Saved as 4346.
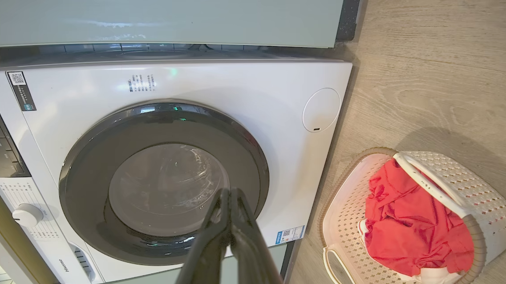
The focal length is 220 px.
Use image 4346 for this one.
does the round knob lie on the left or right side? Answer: Left
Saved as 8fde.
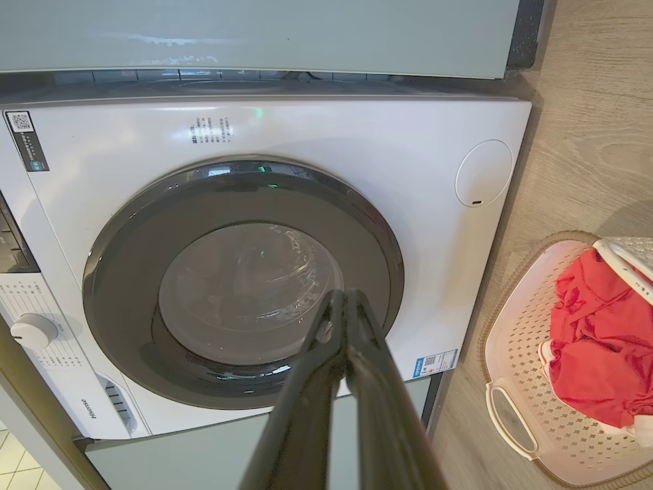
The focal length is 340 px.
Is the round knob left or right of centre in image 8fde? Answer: Left
